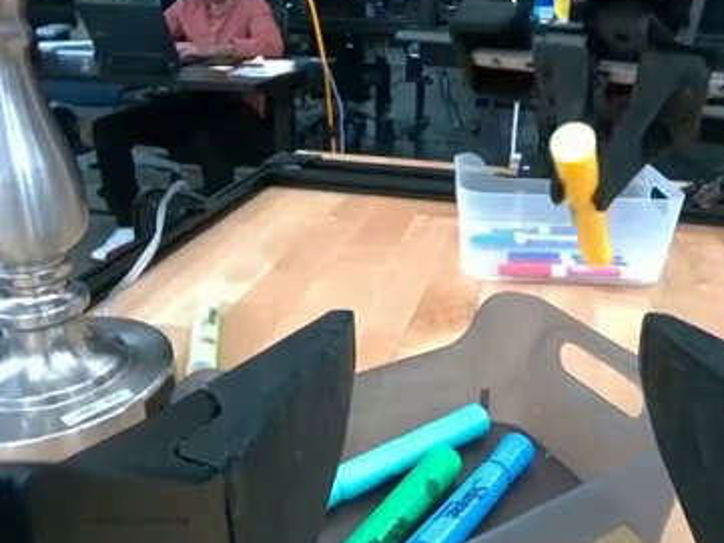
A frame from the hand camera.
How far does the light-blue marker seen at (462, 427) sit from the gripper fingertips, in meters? 0.256 m
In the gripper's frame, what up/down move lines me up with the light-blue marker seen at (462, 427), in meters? down 0.167 m
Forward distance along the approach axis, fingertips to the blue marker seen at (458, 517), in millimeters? 136 mm
